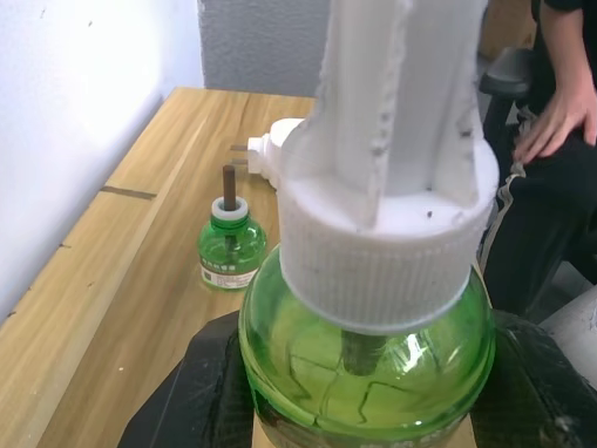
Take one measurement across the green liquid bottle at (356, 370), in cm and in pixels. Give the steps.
Actual span ≈ 3.7 cm
Endpoints: (244, 358), (482, 385)
Apparent span = sqrt((482 - 244)^2 + (385 - 358)^2) = 240 px
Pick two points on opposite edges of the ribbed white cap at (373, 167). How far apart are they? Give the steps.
Actual span ≈ 2.7 cm
Endpoints: (283, 167), (496, 167)
Apparent span = 496 - 283 = 213 px
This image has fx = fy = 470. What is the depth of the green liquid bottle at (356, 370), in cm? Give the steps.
Distance = focal length * actual span / apparent span = 470 * 3.7 / 240 = 7.2 cm
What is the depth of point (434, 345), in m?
0.067
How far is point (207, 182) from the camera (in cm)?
37.5
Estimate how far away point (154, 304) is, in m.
0.273
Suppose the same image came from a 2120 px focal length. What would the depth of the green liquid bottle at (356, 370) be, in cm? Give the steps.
Distance = focal length * actual span / apparent span = 2120 * 3.7 / 240 = 32.7 cm
